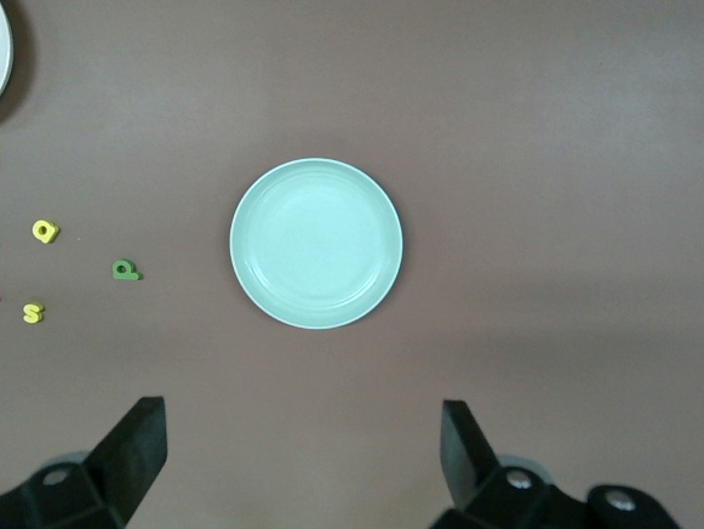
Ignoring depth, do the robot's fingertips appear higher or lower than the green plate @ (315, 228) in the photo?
lower
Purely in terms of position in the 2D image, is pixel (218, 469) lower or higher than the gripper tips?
lower
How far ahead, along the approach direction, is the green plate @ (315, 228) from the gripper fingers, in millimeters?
395 mm
